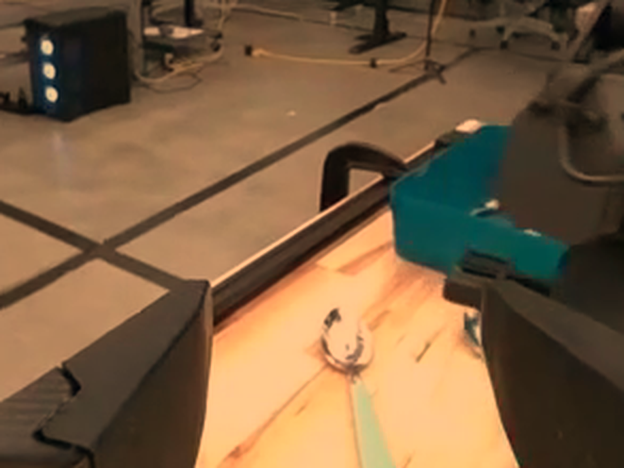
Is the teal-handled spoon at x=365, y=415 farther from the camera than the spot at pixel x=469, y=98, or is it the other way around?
The spot at pixel x=469, y=98, I'd say.
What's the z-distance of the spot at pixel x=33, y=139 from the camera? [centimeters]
I'd say 313 cm.
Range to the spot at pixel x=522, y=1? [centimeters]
Around 496 cm.
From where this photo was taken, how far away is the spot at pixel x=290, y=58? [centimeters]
About 447 cm from the camera.
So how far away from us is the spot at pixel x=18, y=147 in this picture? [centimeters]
Close to 302 cm.
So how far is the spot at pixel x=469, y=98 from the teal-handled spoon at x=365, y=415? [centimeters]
My estimate is 355 cm.
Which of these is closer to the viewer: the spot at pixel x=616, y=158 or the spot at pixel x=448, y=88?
The spot at pixel x=616, y=158, by the look of it.
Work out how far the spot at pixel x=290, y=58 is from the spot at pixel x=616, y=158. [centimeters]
About 432 cm.
